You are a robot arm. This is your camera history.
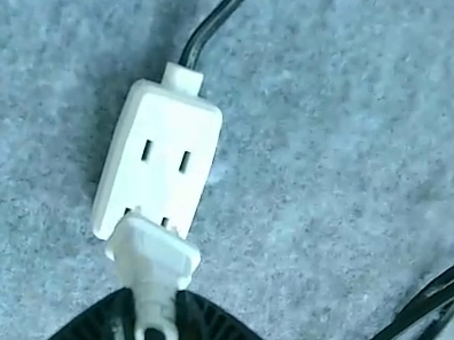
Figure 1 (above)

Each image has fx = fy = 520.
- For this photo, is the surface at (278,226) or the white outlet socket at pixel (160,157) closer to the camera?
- The white outlet socket at pixel (160,157).
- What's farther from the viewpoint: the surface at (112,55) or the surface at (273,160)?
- The surface at (273,160).
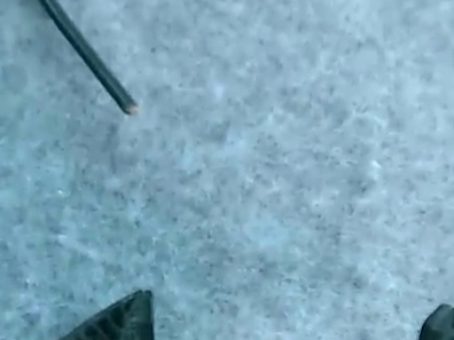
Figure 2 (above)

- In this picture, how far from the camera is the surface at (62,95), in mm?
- 128 millimetres.
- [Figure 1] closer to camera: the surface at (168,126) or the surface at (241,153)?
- The surface at (168,126).
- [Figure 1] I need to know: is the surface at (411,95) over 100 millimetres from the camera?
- Yes.
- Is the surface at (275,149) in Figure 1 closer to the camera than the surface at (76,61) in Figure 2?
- No.
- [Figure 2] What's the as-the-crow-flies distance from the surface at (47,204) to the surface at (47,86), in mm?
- 29 millimetres.
